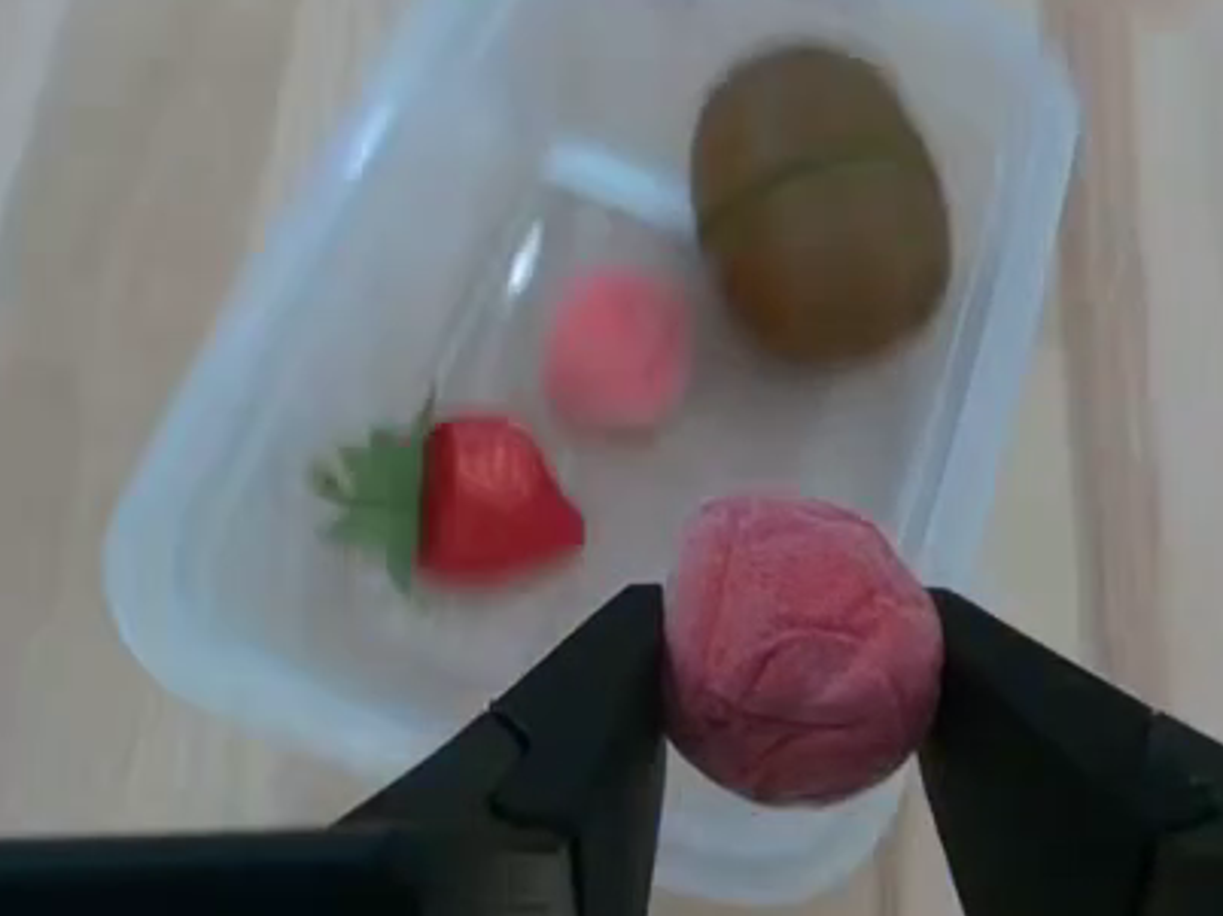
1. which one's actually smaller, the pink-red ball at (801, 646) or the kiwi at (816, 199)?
the pink-red ball
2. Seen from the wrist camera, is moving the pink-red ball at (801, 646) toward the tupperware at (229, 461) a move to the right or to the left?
left
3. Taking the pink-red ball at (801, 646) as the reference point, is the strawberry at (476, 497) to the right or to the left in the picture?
left
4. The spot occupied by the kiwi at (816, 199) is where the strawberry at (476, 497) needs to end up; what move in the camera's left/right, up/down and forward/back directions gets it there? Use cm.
right: 6.1 cm, up: 5.6 cm, forward: 1.2 cm
